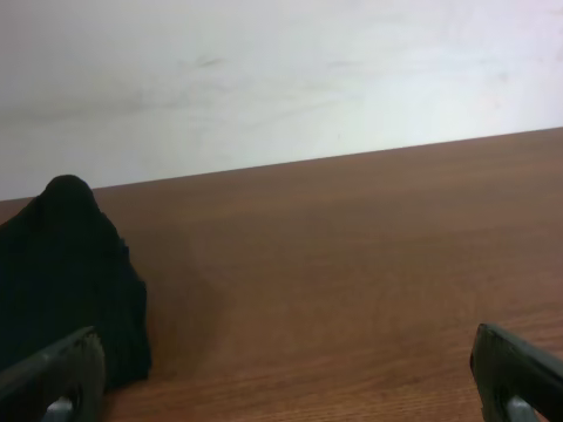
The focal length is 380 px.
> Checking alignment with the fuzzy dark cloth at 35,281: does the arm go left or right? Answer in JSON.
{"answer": "left"}
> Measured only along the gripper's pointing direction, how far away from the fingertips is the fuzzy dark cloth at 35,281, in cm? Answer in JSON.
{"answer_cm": 16.8}
